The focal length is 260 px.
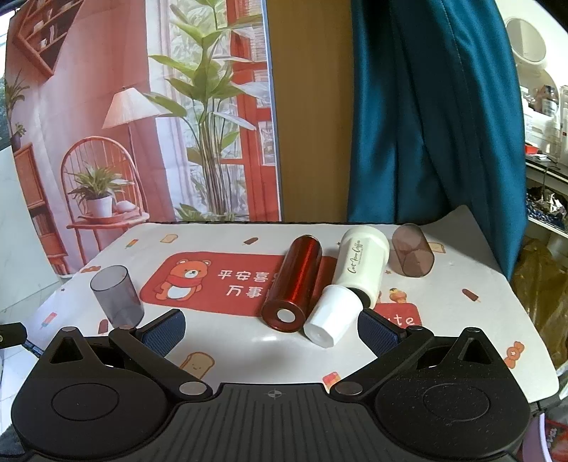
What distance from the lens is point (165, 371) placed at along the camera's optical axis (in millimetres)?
62

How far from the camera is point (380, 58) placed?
40.5cm

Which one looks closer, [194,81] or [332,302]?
[332,302]

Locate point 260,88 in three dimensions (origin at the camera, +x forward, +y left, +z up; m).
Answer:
(0.685, 0.040, 0.473)

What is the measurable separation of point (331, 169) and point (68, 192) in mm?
1008

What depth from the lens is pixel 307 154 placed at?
27.25 inches

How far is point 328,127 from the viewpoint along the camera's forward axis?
600 mm

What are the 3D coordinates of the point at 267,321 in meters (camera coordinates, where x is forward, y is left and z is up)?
(0.357, 0.009, -0.102)

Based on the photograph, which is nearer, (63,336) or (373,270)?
(63,336)

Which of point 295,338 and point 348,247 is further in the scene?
point 348,247

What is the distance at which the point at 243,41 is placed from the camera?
602 mm

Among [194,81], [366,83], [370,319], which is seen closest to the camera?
[370,319]

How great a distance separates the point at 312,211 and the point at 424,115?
436 mm

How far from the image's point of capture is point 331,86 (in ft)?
1.757

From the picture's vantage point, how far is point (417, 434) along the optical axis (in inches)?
1.44

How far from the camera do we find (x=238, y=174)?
82.1 cm

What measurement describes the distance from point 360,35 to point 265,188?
0.555 m

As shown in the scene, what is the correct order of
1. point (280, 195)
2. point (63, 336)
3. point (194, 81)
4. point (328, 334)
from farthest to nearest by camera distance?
1. point (280, 195)
2. point (194, 81)
3. point (328, 334)
4. point (63, 336)

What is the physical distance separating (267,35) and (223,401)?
84.0 cm

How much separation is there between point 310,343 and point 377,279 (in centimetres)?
13.0

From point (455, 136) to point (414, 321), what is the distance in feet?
1.106

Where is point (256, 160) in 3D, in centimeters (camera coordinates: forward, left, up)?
(79.9, 5.5, 27.5)

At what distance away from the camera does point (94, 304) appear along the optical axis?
417mm
